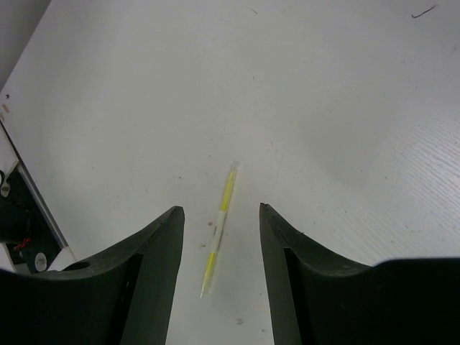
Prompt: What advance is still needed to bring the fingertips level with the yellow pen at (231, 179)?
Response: Around 12.1 centimeters.

